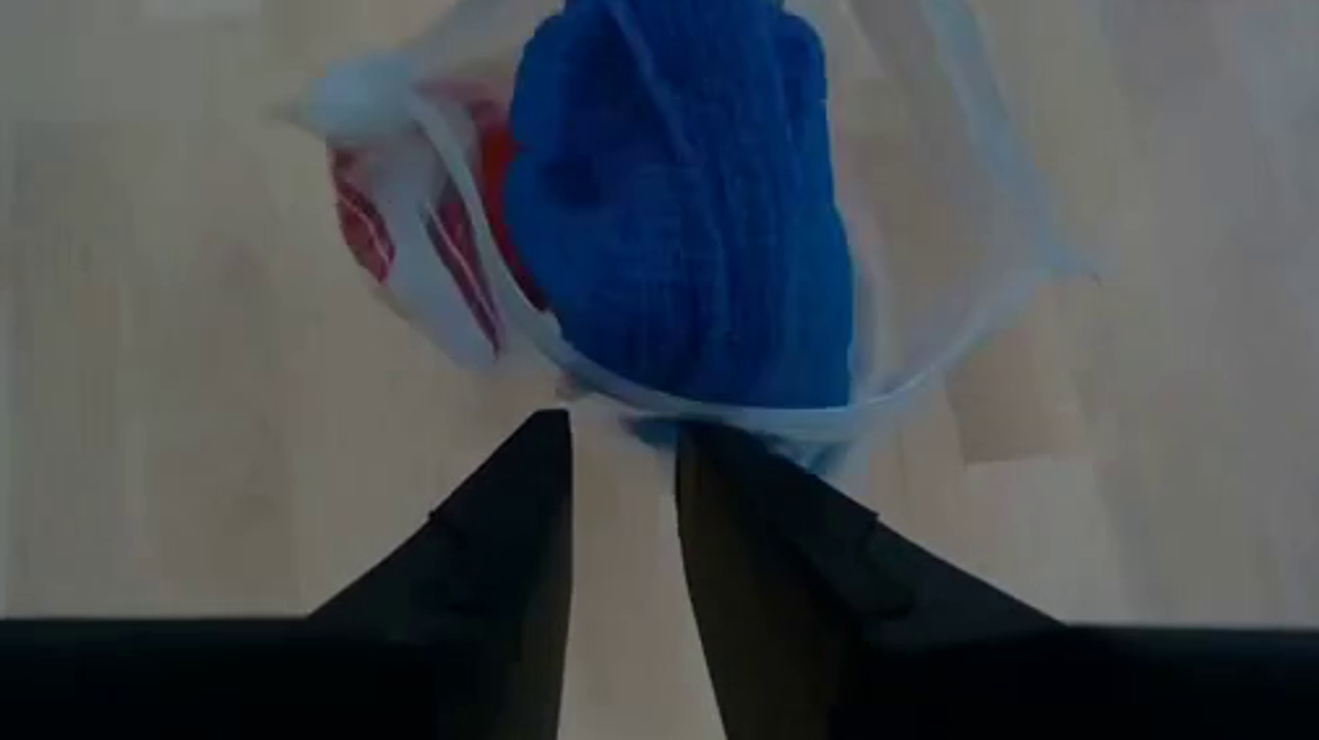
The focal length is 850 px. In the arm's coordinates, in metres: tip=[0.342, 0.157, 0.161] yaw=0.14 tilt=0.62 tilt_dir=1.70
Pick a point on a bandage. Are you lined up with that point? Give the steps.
Bandage: pixel (689, 170)
Where the gripper would land if lowered straight down: (572, 491)
Error right in the image ≈ 0.007 m
Error up in the image ≈ 0.031 m
Image right, in the arm's axes = (cos(yaw), sin(yaw)) = (cos(0.14), sin(0.14)) = (0.990, 0.140)
Image up, in the arm's axes = (-sin(yaw), cos(yaw)) = (-0.140, 0.990)
Move = error right · image right + error up · image up = 0.007 · (0.990, 0.140) + 0.031 · (-0.140, 0.990) = (0.003, 0.032) m
Goal = tip + move = (0.342, 0.157) + (0.003, 0.032) = (0.345, 0.189) m
Length of the move = √(0.003² + 0.032²) = 0.032 m
Lined up (within 0.02 m)? 0.032 ≥ 0.02, so no
